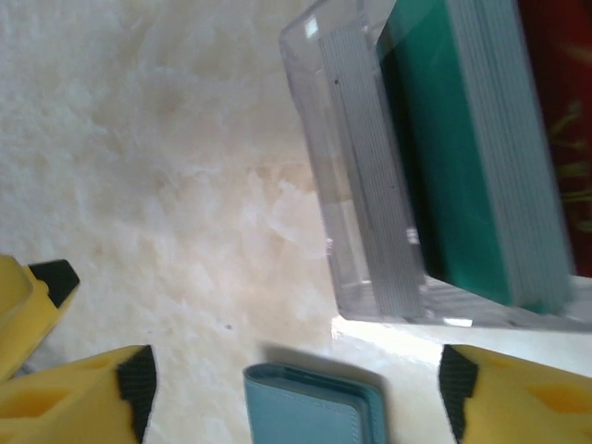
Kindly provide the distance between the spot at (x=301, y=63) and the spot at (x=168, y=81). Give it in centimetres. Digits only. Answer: 10.4
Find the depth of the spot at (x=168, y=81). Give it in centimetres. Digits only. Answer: 23.4
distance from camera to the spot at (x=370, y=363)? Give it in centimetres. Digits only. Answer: 17.5
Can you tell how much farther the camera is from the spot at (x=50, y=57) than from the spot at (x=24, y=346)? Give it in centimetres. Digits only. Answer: 16.2
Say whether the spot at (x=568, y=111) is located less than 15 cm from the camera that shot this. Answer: yes
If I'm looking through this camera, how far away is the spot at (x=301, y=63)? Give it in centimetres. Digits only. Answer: 17.5
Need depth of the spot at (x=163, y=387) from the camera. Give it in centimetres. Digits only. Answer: 28.7
